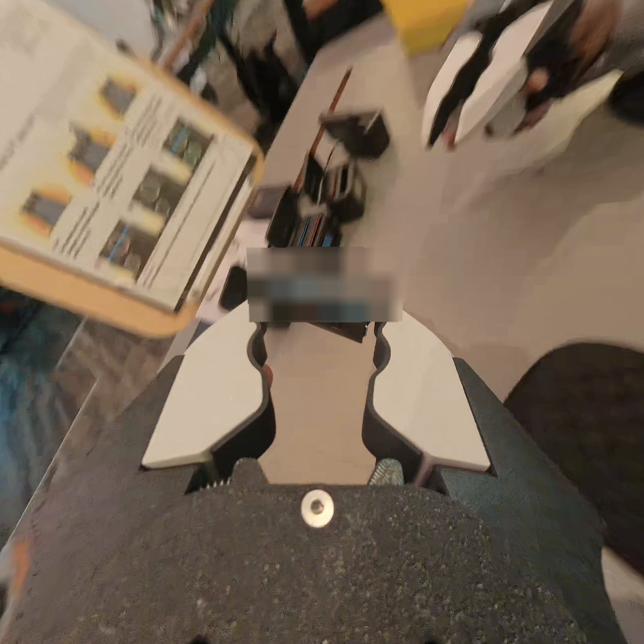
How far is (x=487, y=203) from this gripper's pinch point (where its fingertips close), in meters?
0.287

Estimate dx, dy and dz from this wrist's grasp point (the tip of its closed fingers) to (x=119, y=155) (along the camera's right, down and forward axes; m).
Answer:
(-0.265, -0.210, 0.212)

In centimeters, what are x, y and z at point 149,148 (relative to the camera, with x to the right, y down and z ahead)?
(-23.8, -23.8, 37.1)

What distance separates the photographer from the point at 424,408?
0.240 ft

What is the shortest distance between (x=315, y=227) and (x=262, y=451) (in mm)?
349

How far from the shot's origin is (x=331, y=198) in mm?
389

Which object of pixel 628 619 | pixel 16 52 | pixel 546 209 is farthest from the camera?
pixel 16 52

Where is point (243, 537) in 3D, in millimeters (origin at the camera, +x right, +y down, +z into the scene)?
(-13, 36, 45)

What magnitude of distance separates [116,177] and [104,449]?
0.427 metres

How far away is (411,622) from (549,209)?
14.10 inches

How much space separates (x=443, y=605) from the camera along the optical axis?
3.9 cm

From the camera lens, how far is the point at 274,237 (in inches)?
15.20

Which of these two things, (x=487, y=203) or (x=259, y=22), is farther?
(x=259, y=22)

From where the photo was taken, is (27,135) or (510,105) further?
(27,135)

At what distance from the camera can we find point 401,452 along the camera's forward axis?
6.6 cm

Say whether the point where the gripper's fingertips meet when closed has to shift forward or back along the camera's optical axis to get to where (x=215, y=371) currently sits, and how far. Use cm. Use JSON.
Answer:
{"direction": "back", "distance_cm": 6.1}

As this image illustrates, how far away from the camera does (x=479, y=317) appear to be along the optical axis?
27.2 cm

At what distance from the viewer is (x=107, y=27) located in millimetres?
3303

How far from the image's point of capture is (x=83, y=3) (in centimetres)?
312.8

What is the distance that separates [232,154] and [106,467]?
0.476 m

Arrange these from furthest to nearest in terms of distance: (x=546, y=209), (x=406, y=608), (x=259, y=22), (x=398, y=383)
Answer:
(x=259, y=22)
(x=546, y=209)
(x=398, y=383)
(x=406, y=608)

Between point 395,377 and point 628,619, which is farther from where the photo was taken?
point 628,619

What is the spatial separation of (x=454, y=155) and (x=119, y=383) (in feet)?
8.489

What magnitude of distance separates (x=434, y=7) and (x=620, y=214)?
1.452ft

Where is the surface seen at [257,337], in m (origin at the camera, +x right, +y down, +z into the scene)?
(-0.024, 0.006, 0.101)

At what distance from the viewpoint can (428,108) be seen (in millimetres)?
225

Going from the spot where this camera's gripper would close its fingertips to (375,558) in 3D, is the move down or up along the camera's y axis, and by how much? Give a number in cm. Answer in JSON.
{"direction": "down", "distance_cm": 4.7}
